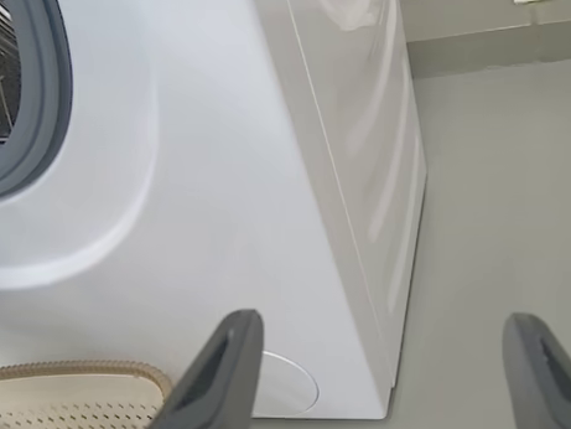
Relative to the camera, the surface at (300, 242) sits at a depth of 0.41 meters.
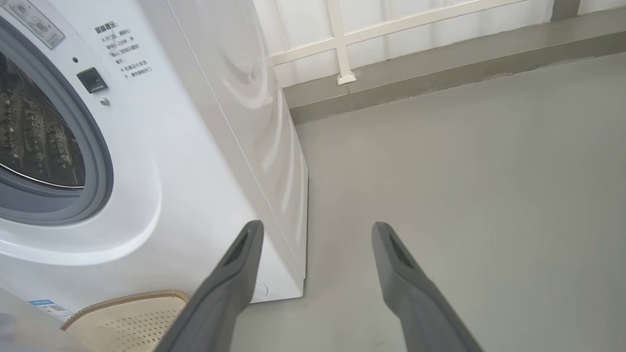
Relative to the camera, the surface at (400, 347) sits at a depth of 0.40 meters.
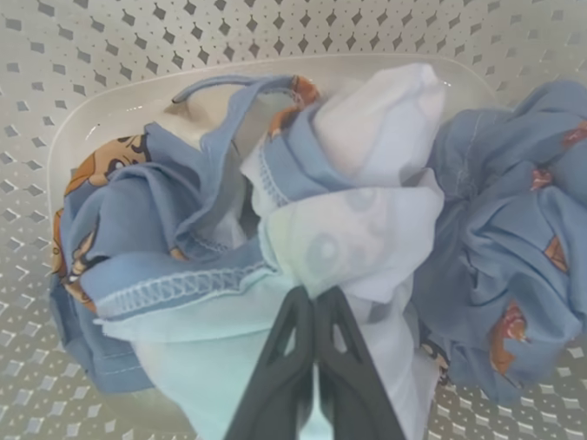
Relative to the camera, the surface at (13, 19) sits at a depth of 0.13 meters.
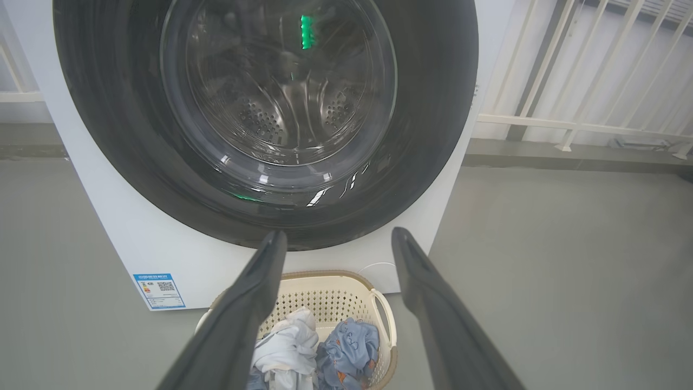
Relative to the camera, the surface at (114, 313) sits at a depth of 0.53 meters.
